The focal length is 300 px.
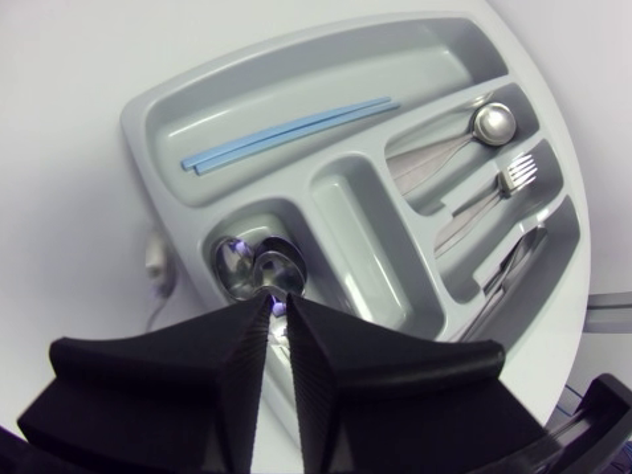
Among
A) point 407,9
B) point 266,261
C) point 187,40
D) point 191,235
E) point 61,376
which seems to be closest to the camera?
point 61,376

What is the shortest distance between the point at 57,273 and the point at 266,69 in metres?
0.196

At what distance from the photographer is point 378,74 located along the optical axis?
0.238 meters

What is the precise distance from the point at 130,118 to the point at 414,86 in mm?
241

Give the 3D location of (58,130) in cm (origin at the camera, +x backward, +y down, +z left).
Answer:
(-14.8, -7.6, 18.3)

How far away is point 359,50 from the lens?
0.699 feet

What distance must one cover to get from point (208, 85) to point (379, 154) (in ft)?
0.367

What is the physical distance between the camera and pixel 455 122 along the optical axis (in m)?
0.259

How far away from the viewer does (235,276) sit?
16.0 cm

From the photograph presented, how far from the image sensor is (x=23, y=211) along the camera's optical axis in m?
0.134

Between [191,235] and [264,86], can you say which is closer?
[191,235]

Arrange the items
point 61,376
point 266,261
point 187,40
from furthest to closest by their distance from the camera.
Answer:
point 187,40 → point 266,261 → point 61,376

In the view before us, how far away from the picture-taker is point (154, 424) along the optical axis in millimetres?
34

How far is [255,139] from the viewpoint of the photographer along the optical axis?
188 millimetres

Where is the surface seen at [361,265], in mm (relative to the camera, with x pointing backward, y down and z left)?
(-196, 19, -30)

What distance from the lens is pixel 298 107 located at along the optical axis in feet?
0.678

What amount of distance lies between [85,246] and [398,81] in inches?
11.23

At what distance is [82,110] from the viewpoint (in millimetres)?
155

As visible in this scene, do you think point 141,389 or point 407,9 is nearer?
point 141,389

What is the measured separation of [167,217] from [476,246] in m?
0.241

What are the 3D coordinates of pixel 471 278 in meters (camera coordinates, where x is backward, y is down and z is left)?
(-0.206, 0.032, -0.118)

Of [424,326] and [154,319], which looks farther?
[424,326]

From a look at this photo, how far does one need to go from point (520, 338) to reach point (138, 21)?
1.356 ft
